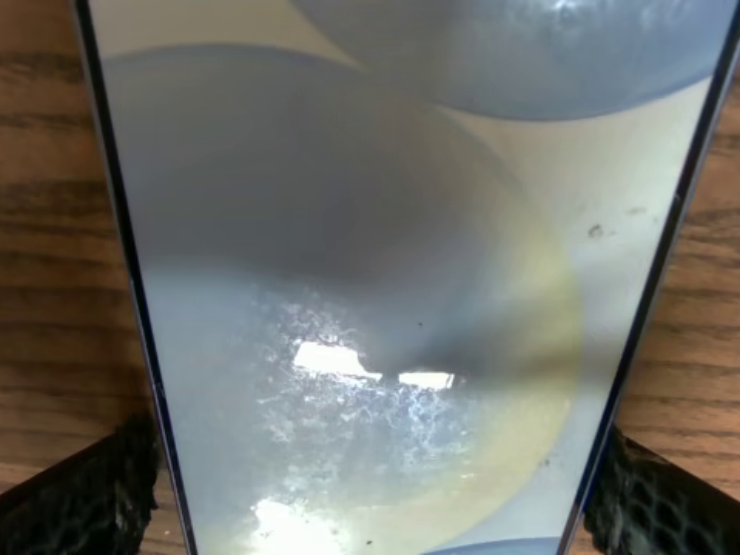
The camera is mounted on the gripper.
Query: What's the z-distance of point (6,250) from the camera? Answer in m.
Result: 0.08 m
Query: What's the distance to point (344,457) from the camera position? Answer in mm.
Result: 89 mm
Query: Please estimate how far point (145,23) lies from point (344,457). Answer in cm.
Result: 7 cm
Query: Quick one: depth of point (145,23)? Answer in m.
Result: 0.06 m
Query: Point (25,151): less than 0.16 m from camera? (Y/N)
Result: Y
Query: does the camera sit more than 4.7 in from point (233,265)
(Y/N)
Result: N
